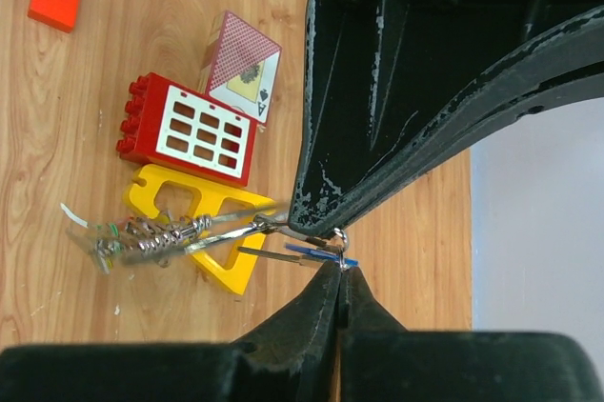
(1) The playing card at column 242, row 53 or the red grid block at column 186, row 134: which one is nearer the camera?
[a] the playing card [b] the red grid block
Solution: [b] the red grid block
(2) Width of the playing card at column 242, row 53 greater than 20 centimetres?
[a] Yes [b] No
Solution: [b] No
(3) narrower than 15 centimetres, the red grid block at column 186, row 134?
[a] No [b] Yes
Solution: [b] Yes
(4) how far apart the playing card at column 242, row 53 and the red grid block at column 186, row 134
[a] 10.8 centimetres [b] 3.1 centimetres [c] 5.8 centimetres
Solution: [a] 10.8 centimetres
